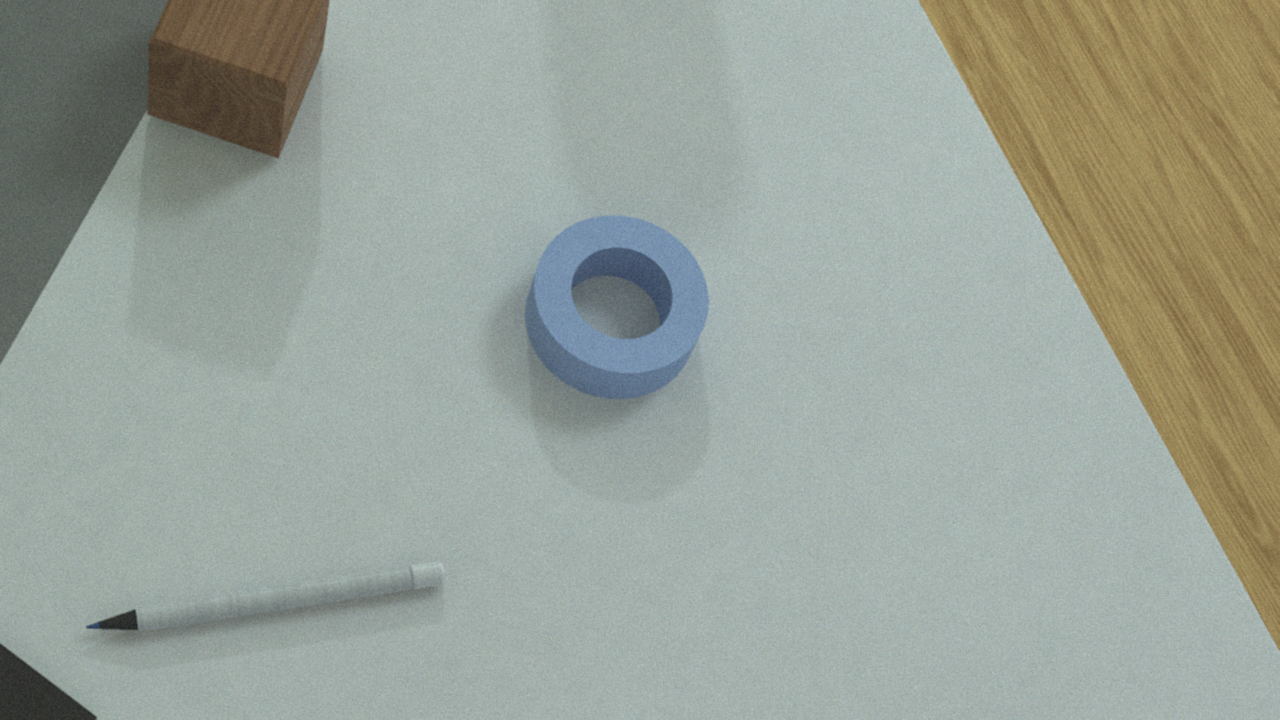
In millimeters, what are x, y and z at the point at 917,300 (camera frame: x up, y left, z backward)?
(20, -91, -758)

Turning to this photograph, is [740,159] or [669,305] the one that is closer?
[669,305]

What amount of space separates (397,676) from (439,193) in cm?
16.2

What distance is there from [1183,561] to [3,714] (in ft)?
1.192

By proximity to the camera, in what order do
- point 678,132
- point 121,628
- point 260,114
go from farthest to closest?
point 678,132 → point 260,114 → point 121,628

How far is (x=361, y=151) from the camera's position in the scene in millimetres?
741

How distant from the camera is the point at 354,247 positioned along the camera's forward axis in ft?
2.380

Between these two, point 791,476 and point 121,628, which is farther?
point 791,476

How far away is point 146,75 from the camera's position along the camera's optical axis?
0.738m

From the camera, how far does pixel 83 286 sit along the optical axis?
70.1 cm

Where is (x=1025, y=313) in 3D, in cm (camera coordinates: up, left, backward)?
(1.5, -12.7, -76.4)

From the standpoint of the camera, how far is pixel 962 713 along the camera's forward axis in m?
0.697

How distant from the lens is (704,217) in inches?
29.75

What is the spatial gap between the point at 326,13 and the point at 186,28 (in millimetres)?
51

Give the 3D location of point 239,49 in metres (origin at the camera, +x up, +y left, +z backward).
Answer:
(0.094, 0.121, -0.697)

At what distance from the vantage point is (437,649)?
673 millimetres

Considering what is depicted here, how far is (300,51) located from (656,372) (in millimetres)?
146

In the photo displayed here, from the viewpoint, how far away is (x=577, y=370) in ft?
2.325

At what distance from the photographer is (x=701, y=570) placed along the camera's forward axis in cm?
70.1

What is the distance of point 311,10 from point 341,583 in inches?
6.97

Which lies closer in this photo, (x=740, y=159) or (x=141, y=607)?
(x=141, y=607)

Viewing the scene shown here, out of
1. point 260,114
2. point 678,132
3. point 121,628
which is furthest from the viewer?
point 678,132

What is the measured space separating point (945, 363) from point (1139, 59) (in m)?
1.061
